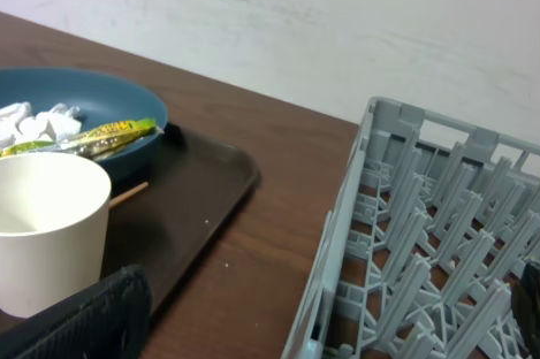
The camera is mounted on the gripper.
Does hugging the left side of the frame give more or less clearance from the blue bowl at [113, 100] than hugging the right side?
Less.
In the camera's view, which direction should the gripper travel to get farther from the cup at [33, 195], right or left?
Right.
